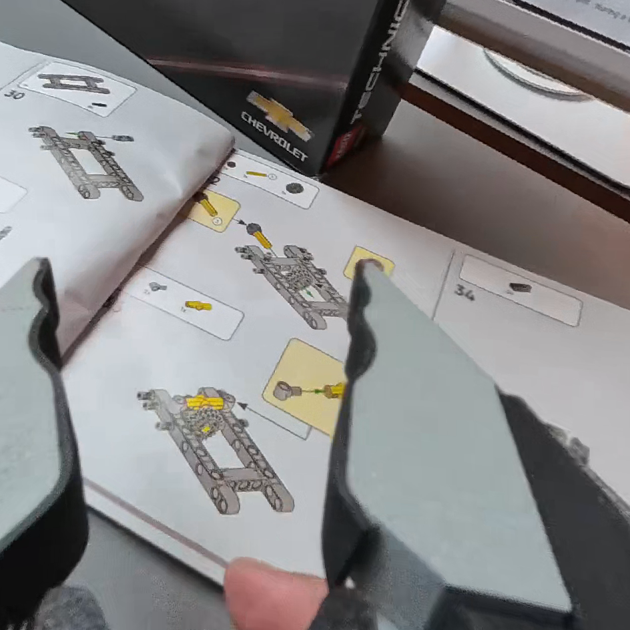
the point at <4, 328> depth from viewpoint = 9.3 centimetres
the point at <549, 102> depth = 39.0 centimetres
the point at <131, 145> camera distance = 24.7 centimetres
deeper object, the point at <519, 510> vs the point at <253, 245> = The point at <253, 245>
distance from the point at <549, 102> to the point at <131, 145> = 28.1 centimetres
